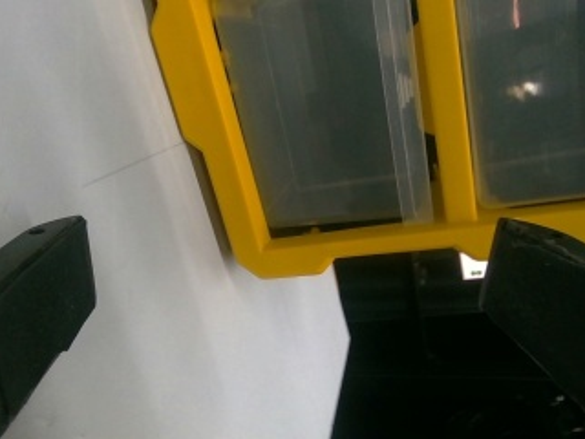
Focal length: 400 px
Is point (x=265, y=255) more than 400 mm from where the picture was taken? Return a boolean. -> False
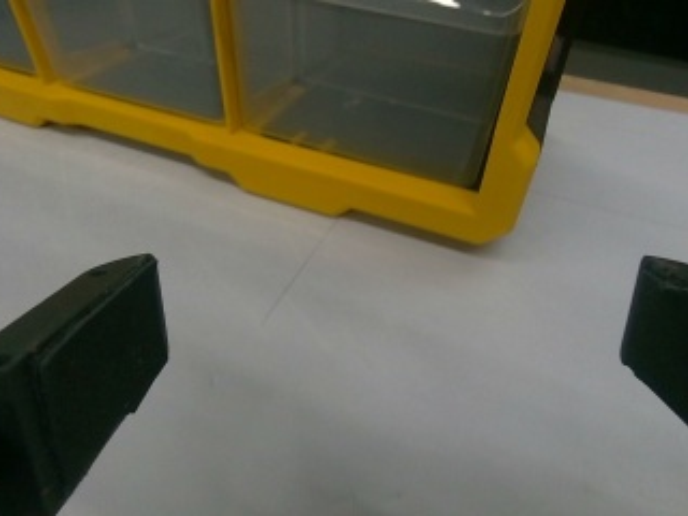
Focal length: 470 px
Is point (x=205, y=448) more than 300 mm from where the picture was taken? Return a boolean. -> False
